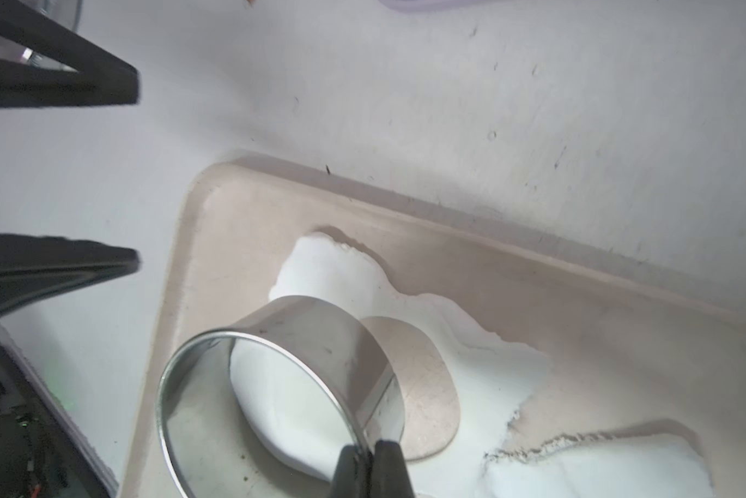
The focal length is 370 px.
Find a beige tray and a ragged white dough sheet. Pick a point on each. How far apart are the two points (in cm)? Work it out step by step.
Beige tray: at (659, 363), depth ≈ 13.3 cm
Ragged white dough sheet: at (601, 485), depth ≈ 13.8 cm
Offset in the image plane ≈ 4.8 cm
Depth offset = 13.8 - 13.3 = 0.5 cm
Total distance = √(offset in the image plane² + depth offset²) = √(4.8² + 0.5²) = 4.8 cm
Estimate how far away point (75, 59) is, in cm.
12.9
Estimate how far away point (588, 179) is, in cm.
14.4
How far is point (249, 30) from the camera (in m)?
0.217
